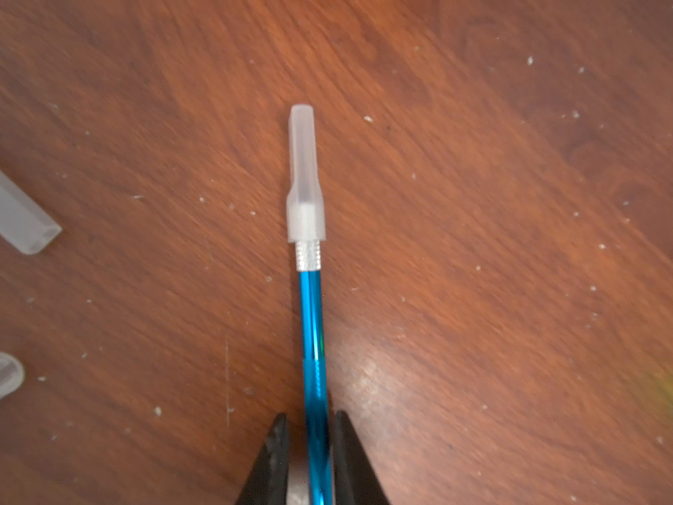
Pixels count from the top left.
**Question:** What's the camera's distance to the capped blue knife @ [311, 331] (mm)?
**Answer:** The camera is 90 mm from the capped blue knife @ [311, 331].

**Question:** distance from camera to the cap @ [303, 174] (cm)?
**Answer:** 10 cm from the camera.

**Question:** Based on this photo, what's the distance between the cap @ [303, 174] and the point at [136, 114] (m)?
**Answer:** It comes to 0.06 m.

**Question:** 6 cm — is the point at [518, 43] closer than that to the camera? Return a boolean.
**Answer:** False

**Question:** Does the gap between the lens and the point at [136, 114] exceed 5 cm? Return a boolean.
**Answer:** True

